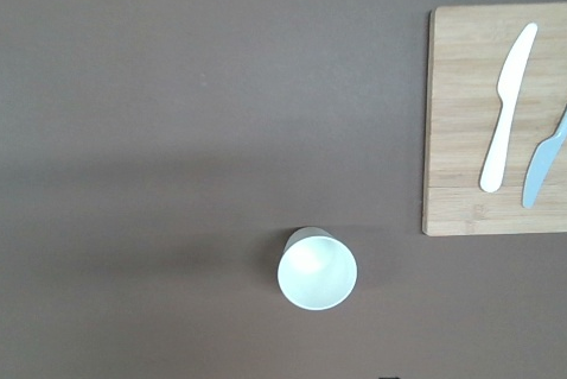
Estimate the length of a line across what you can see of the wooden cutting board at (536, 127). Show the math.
True size ≈ 23.8 cm
Opposite edges: (536, 5), (536, 232)
Size in pixels = 232 - 5 = 227 px
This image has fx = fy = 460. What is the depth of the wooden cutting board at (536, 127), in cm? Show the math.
Distance from the camera = focal length * true size / size in pixels = 460 * 23.8 / 227 = 48.2 cm
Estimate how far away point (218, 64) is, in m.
0.483
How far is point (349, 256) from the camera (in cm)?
45.9
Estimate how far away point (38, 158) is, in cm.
50.2
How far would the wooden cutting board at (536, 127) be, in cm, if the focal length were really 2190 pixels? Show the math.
Distance from the camera = focal length * true size / size in pixels = 2190 * 23.8 / 227 = 229.6 cm
